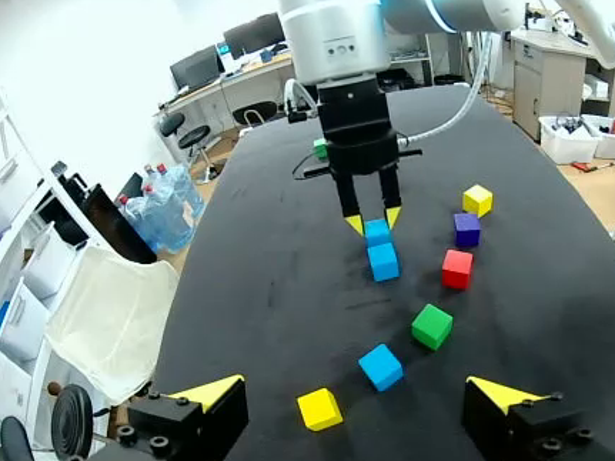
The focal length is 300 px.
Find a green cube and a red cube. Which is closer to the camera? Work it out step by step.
Green cube: at (433, 323), depth ≈ 28.3 cm
Red cube: at (458, 264), depth ≈ 31.6 cm
Compare the depths: 28.3 < 31.6
Closer: green cube
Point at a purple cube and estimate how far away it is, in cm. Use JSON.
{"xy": [468, 226], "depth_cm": 34.7}
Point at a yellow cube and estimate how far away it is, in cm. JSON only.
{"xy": [318, 407], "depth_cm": 25.3}
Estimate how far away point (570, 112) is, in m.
1.466
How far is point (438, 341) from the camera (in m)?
0.280
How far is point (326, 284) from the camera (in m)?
0.378
